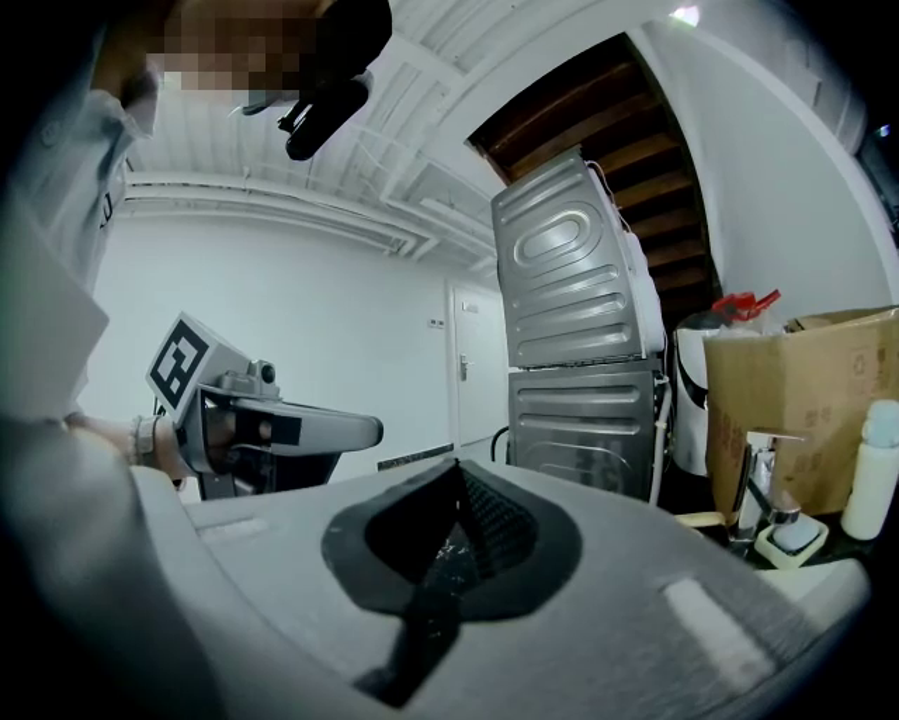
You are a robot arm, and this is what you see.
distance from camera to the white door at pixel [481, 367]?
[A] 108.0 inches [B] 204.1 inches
[A] 108.0 inches
